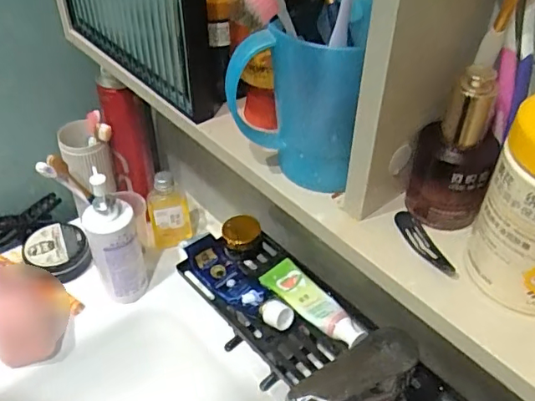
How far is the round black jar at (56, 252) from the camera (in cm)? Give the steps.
Opposite edges: (21, 252), (91, 253)
Real size ≈ 9.4 cm
Size in pixels = sqrt((91 - 21)^2 + (253 - 252)^2) = 70 px
Focal length ≈ 530 px
Depth = focal length * real size / size in pixels = 530 * 9.4 / 70 = 71.2 cm
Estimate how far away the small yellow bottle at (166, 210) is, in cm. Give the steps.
Opposite edges: (160, 171), (176, 246)
Real size ≈ 10.6 cm
Size in pixels = sqrt((176 - 160)^2 + (246 - 171)^2) = 77 px
Depth = focal length * real size / size in pixels = 530 * 10.6 / 77 = 73.0 cm
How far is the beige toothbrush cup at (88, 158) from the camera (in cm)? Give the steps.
Opposite edges: (72, 121), (113, 191)
Real size ≈ 10.9 cm
Size in pixels = sqrt((113 - 72)^2 + (191 - 121)^2) = 81 px
Depth = focal length * real size / size in pixels = 530 * 10.9 / 81 = 71.3 cm
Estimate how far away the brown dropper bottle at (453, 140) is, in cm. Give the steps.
Opposite edges: (487, 67), (429, 226)
Real size ≈ 10.2 cm
Size in pixels = sqrt((487 - 429)^2 + (226 - 67)^2) = 169 px
Depth = focal length * real size / size in pixels = 530 * 10.2 / 169 = 32.0 cm
